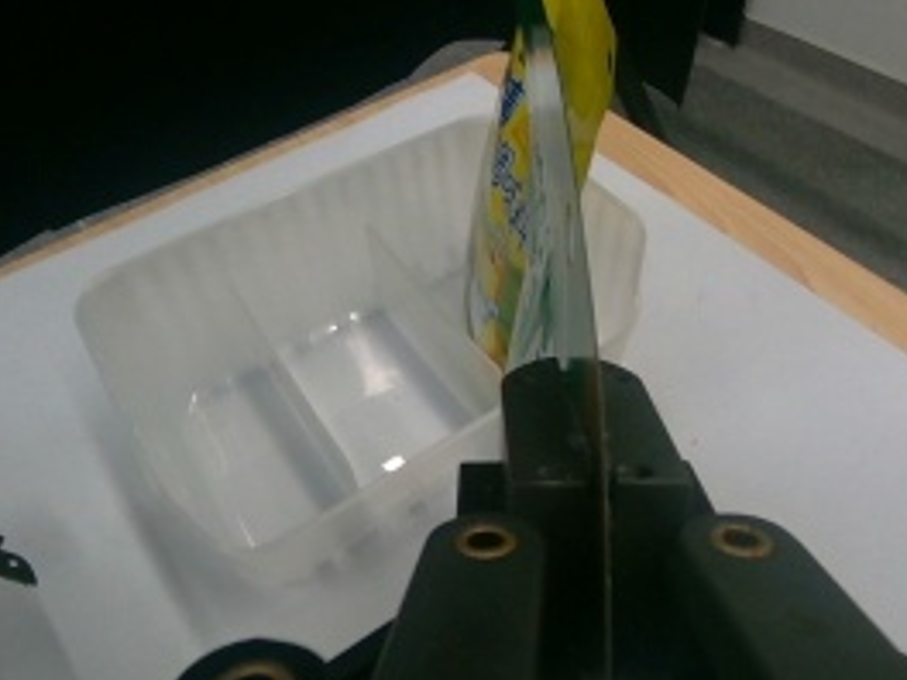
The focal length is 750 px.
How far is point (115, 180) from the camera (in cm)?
131.9
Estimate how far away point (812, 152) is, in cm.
159.0
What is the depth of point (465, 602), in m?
0.063
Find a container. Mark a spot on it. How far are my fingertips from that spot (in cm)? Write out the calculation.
Where the fingertips would meet: pixel (559, 420), depth: about 11.2 cm
Container: pixel (204, 303), depth: about 37.0 cm
Forward = object depth - fingertip depth = 37.0 - 11.2 = 25.8 cm
Right of the fingertips: about -15.6 cm
Down from the fingertips: about -4.3 cm
Total distance = sqrt(forward^2 + right^2 + down^2) = sqrt(25.8^2 + (-15.6)^2 + (-4.3)^2) = 30.5 cm
